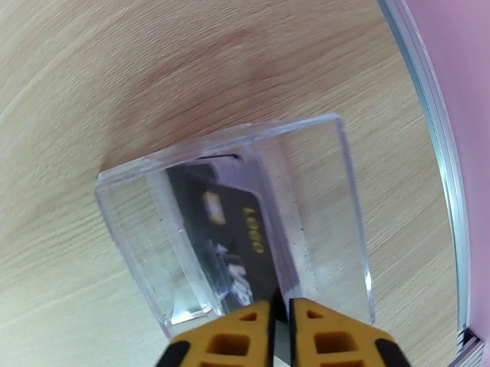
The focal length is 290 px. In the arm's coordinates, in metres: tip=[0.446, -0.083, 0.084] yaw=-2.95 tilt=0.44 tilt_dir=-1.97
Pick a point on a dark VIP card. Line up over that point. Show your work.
Dark VIP card: at (223, 217)
Spot straight below the gripper: (249, 238)
Error right in the image ~ -0.018 m
Error up in the image ~ 0.029 m
Image right, in the arm's axes = (cos(yaw), sin(yaw)) = (cos(-2.95), sin(-2.95)) = (-0.982, -0.190)
Image up, in the arm's axes = (-sin(yaw), cos(yaw)) = (0.190, -0.982)
Move = error right * image right + error up * image up = -0.018 * (-0.982, -0.190) + 0.029 * (0.190, -0.982) = (0.023, -0.025) m
Target = tip + move = (0.446, -0.083) + (0.023, -0.025) = (0.469, -0.108) m
Distance to move = sqrt(0.023**2 + (-0.025)**2) = 0.034 m
Lined up to begin with (within 0.02 m)? 0.034 >= 0.02, so no
